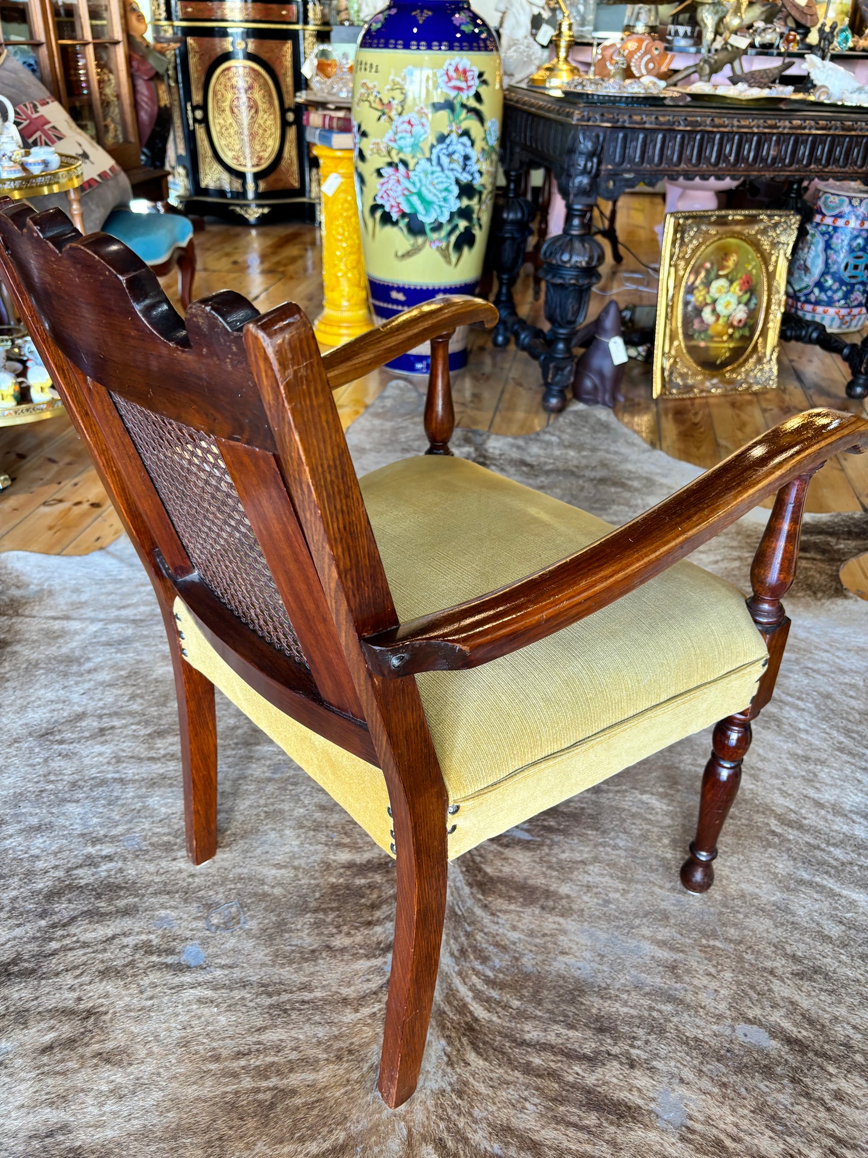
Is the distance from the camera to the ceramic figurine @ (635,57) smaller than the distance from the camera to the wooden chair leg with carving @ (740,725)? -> no
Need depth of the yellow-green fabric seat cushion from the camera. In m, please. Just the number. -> 1.39
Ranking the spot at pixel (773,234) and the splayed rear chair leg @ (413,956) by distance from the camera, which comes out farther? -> spot at pixel (773,234)
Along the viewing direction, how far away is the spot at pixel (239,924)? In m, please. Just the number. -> 1.62
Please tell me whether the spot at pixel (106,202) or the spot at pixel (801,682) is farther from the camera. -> spot at pixel (106,202)
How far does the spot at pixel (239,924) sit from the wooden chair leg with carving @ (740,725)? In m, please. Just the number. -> 0.64
